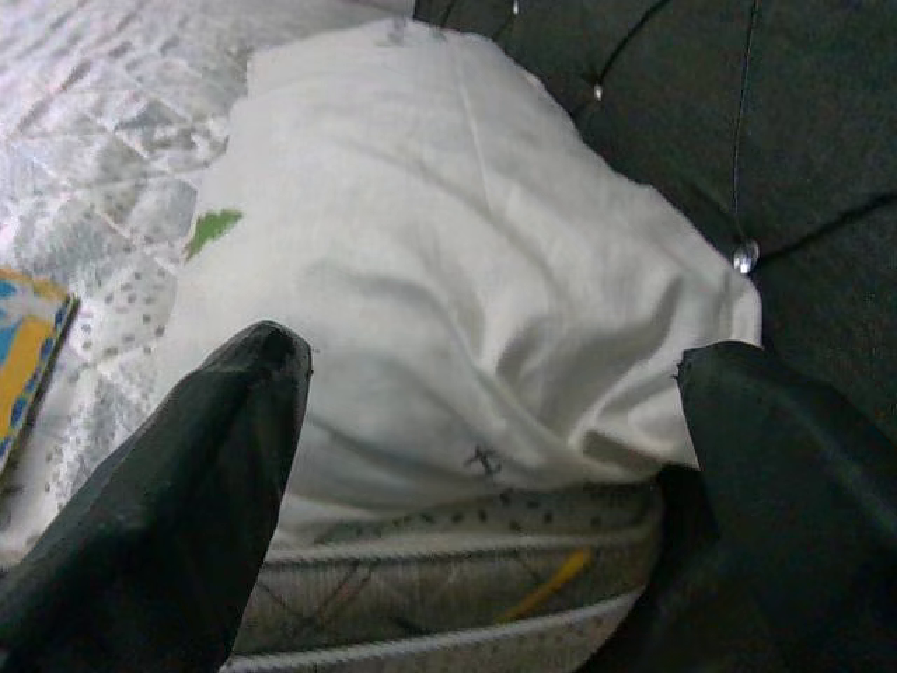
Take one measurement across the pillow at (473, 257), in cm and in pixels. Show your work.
Physical size: about 31.0 cm
Opposite edges: (174, 313), (684, 219)
Size in the image = sqrt((684 - 174)^2 + (313 - 219)^2) = 519 px
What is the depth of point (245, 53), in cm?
90.9
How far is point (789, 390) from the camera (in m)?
0.076
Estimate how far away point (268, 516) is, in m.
0.080
